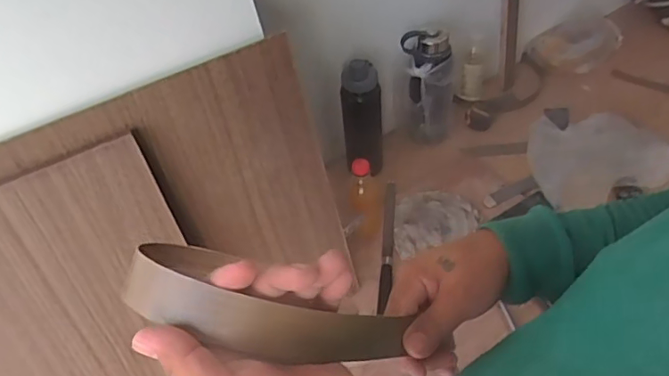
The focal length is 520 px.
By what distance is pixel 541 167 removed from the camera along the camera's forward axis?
0.965 metres

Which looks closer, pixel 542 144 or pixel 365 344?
pixel 365 344

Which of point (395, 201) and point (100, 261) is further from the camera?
point (395, 201)

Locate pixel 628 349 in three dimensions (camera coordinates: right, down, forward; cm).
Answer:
(13.0, 7.1, 22.7)

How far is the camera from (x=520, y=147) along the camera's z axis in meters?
1.090

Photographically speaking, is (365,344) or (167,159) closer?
(365,344)

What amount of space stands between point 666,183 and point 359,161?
601mm

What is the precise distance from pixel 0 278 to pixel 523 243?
53.9 cm

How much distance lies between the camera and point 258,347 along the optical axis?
27.7 centimetres

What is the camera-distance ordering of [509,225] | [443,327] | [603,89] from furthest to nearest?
1. [603,89]
2. [509,225]
3. [443,327]

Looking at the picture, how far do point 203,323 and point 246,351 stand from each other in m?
0.027

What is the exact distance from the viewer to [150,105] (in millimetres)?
605

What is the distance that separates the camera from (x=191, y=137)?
646mm

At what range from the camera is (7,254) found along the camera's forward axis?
0.568 meters

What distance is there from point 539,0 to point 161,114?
921 mm

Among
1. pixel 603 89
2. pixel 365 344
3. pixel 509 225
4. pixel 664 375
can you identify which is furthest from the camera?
pixel 603 89

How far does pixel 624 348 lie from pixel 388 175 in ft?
2.728

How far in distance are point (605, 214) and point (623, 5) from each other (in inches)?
46.93

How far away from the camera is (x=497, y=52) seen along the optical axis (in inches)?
45.31

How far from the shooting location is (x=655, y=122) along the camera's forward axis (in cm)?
110.1

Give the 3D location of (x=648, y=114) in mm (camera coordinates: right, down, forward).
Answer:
(696, -163, 1130)

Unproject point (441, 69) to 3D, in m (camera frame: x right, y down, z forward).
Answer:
(0.202, -0.225, 0.974)

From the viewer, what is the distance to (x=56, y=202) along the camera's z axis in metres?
0.576
